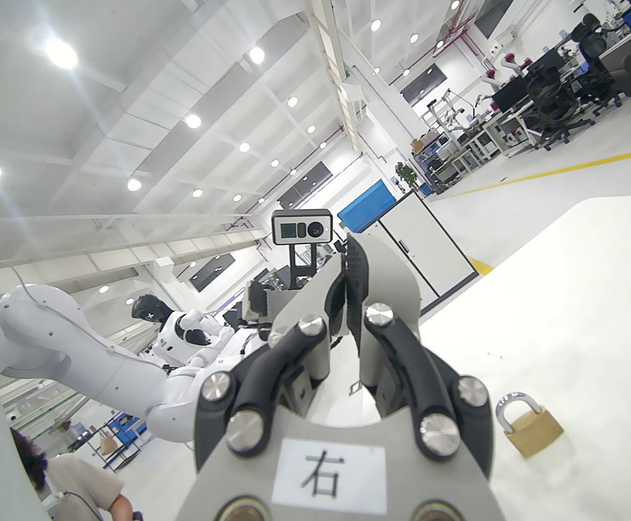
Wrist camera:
Question: Depth to pixel (460, 4), please.
Answer: ~5.06 m.

Question: what is the distance from camera to pixel (525, 278) minus the distance to pixel (378, 341)
Answer: ~0.34 m.

Question: which is nearer, the brass padlock at (528, 424) or pixel (268, 205)
Answer: The brass padlock at (528, 424).

Question: quick q: pixel (69, 136) under 2 m from the cam?
Answer: No.

